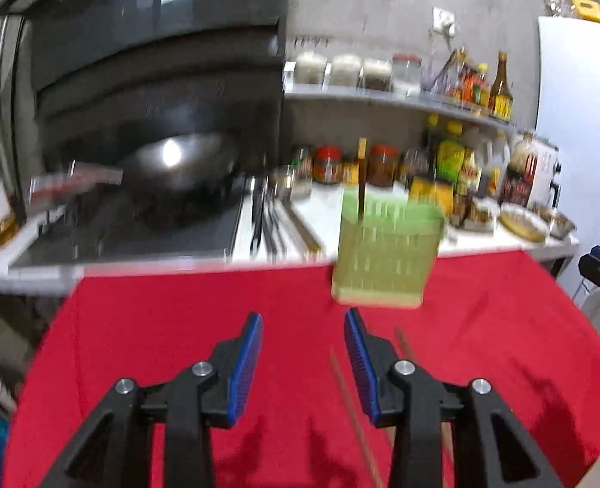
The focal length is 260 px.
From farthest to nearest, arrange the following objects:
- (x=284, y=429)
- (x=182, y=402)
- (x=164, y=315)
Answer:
(x=164, y=315) > (x=284, y=429) > (x=182, y=402)

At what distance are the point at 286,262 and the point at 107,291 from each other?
12.81 inches

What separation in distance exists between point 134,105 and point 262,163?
1.485 feet

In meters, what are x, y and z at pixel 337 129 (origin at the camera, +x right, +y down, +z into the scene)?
(0.112, -0.348, 0.746)

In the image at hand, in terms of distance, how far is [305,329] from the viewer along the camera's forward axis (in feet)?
1.068

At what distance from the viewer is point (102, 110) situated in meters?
0.583

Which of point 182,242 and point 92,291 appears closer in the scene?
point 92,291

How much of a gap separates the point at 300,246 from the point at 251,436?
34.6 centimetres

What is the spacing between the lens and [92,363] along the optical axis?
24.3cm

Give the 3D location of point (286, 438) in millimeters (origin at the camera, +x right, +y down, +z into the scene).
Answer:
(-14, 186, 204)

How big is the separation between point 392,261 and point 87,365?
0.437m

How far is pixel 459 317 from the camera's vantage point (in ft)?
1.094

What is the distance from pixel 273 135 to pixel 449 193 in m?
0.509

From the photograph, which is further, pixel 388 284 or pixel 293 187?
pixel 293 187

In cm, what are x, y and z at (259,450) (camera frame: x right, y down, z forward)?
(-3.9, 19.4, 19.1)

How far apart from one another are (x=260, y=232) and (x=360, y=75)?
1.627 ft

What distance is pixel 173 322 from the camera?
12.65 inches

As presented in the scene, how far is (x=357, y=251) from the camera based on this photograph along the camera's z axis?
13.11 inches

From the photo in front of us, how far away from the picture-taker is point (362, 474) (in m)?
0.169

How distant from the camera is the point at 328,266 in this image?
43.6 centimetres

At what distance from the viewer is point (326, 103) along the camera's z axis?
2.299 feet

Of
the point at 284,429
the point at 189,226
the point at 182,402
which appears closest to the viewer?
the point at 182,402

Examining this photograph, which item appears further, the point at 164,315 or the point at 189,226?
the point at 189,226
